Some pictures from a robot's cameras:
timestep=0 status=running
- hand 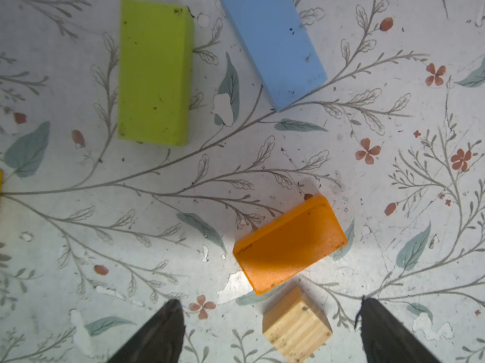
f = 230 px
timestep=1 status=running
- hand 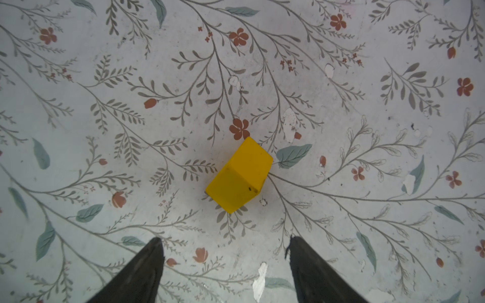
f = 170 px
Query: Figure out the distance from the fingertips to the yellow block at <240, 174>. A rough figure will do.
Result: Close to 43 millimetres.
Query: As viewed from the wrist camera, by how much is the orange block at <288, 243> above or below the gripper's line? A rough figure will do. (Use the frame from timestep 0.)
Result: 2 millimetres up relative to the gripper axis.
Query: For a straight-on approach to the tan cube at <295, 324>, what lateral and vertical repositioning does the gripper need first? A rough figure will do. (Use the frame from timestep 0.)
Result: 13 millimetres to the right and 43 millimetres down, then it's aligned.
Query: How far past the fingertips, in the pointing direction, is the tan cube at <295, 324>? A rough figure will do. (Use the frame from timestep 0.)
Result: The tan cube at <295, 324>: 24 millimetres.
